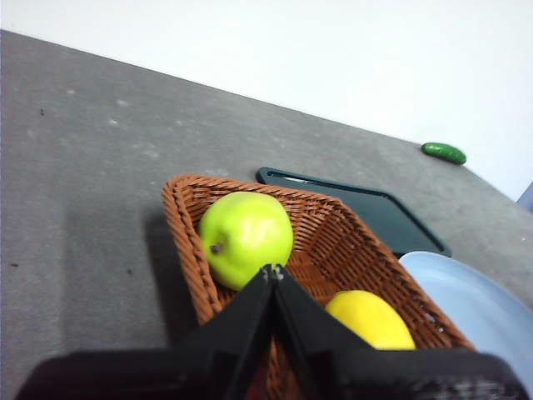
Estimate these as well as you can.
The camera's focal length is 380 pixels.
Suppose the fingertips of the gripper sit at the origin. Along the camera axes, x right, y up, z backward, where is the lemon, in cm? Answer: 6.1, -4.8, -12.5
